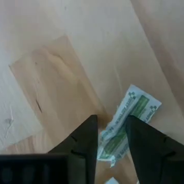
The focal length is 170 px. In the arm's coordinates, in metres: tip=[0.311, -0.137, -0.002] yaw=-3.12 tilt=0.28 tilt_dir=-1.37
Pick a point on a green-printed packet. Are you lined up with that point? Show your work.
Green-printed packet: at (139, 105)
Spot straight below the gripper: (114, 122)
Offset right in the picture ≈ 0.014 m
Offset up in the picture ≈ 0.012 m
Picture right, in the arm's axes = (cos(yaw), sin(yaw)) = (cos(-3.12), sin(-3.12)) = (-1.000, -0.022)
Picture up, in the arm's axes = (-sin(yaw), cos(yaw)) = (0.022, -1.000)
Move = offset right × picture right + offset up × picture up = 0.014 × (-1.000, -0.022) + 0.012 × (0.022, -1.000) = (-0.014, -0.012) m
New position = tip + move = (0.311, -0.137) + (-0.014, -0.012) = (0.297, -0.149) m
Distance to move = √((-0.014)² + (-0.012)²) = 0.018 m
Lined up (within 0.02 m)? 0.018 < 0.02, so yes
